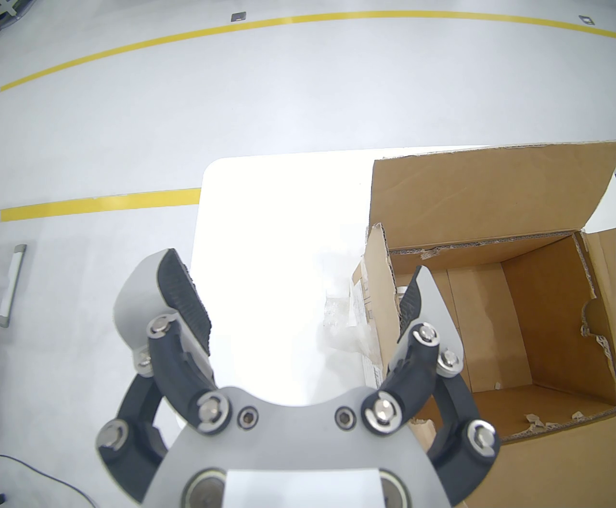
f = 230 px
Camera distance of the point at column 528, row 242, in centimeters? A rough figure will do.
30 centimeters
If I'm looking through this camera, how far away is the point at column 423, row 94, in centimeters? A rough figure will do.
130 centimeters
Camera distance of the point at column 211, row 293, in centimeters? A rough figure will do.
46 centimeters
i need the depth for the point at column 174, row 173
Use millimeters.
1295 millimeters
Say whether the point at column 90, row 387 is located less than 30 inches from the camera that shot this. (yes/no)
No
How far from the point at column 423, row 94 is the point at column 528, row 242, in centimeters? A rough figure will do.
143 centimeters
